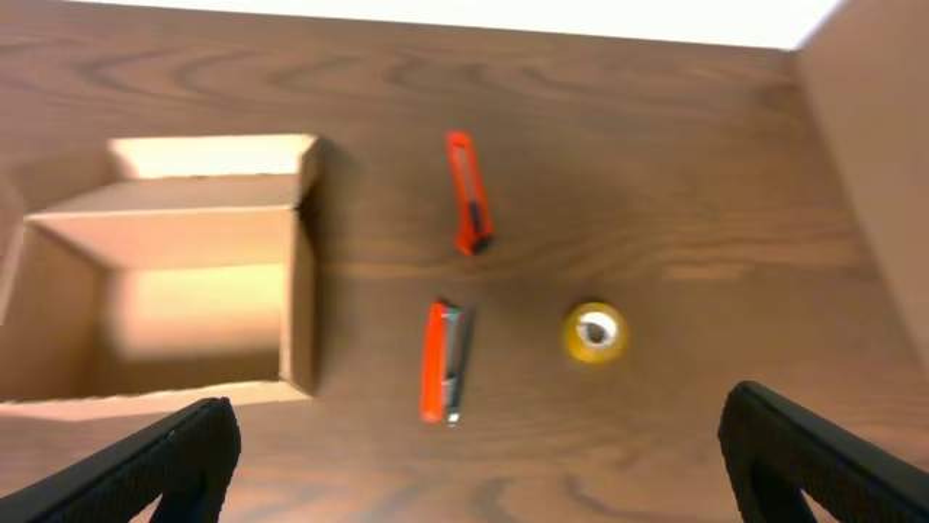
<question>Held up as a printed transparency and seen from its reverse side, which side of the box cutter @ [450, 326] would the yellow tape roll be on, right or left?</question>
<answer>left</answer>
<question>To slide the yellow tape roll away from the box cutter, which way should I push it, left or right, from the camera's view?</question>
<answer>right</answer>
